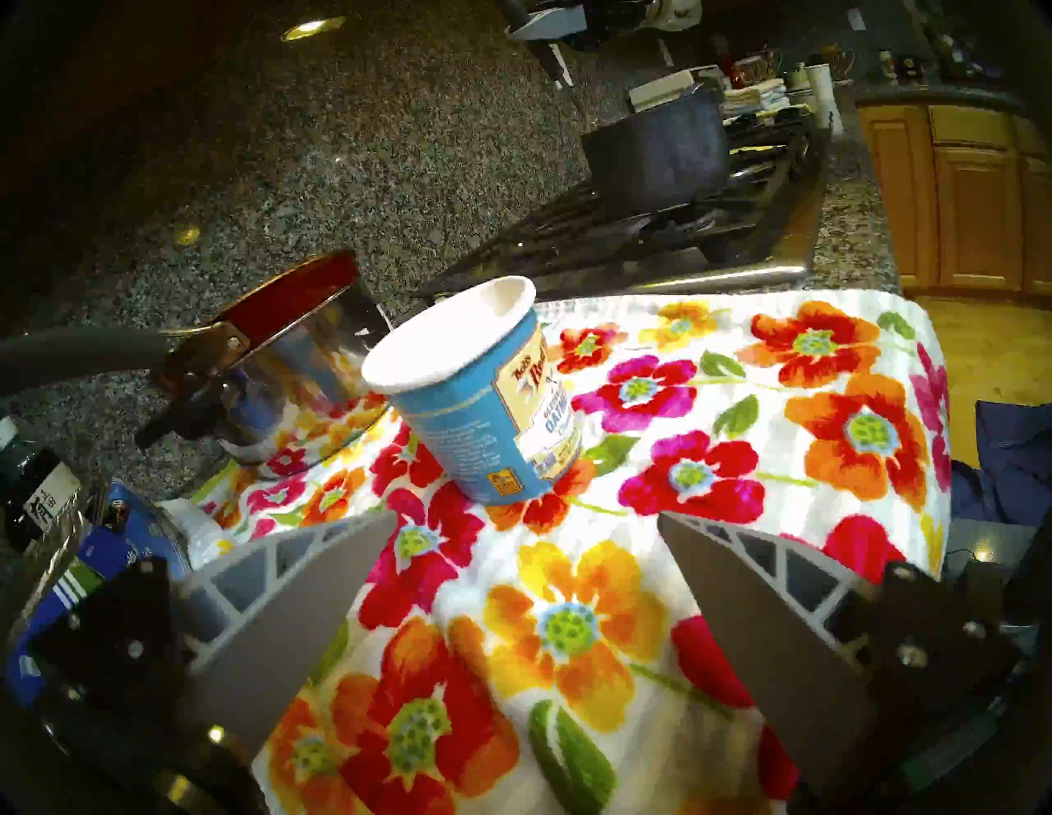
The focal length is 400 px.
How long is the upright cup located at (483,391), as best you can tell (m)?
Around 0.113 metres

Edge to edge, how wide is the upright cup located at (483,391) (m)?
Around 0.069 metres

